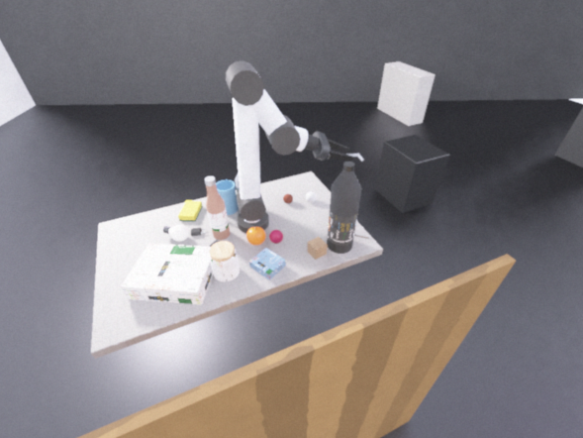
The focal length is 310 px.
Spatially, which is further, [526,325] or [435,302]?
[526,325]

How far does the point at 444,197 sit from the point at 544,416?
4.845ft

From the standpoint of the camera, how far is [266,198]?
126.1 cm

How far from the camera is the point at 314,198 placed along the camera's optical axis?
3.976 feet

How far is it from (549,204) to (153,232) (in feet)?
8.712

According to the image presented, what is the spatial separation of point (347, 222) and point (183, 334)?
1.060 metres

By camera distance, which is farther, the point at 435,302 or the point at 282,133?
the point at 282,133

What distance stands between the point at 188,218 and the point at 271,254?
0.373 m

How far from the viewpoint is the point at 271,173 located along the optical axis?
2630 millimetres

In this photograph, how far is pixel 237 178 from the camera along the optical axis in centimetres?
110.4

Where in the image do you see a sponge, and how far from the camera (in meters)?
[190,211], 1.162 meters

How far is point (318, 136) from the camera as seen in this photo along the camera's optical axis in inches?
38.97

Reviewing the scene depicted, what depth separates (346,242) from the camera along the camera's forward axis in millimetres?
990

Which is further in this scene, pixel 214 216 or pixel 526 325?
pixel 526 325

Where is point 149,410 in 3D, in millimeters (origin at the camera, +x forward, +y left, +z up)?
(420, 191, -259)

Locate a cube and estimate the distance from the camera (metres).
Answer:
[317, 248], 0.978 metres

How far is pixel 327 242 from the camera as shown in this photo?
104.2cm

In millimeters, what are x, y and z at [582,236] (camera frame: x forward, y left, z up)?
(1997, -1897, -112)

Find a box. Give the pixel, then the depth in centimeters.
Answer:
(170, 274), 88.6 centimeters

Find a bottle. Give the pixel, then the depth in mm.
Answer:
[216,211], 999 mm

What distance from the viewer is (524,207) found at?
2.234m
